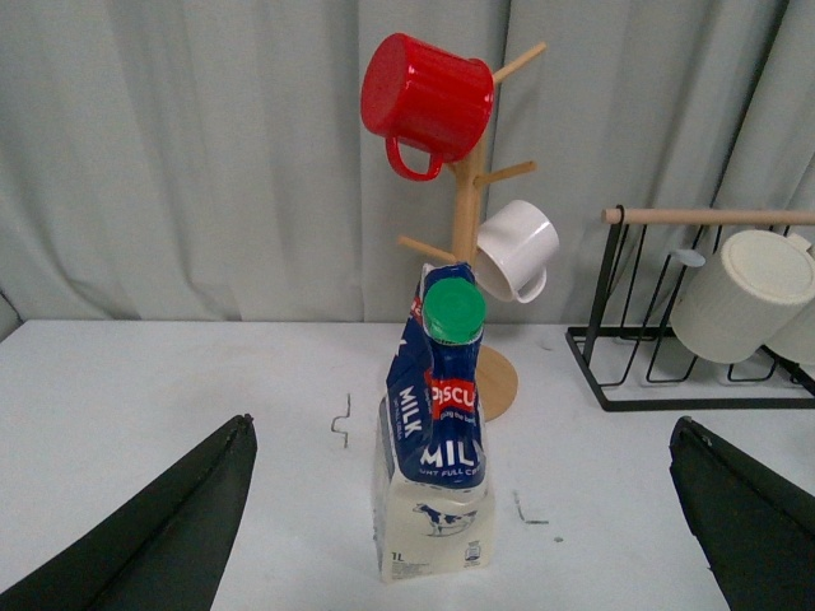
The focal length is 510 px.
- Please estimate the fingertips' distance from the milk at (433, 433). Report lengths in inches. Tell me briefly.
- I'd put it at 6.3 inches.
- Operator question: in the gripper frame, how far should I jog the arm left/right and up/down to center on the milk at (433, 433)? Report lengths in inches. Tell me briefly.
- Go 0.2 inches to the right and 4.4 inches down.
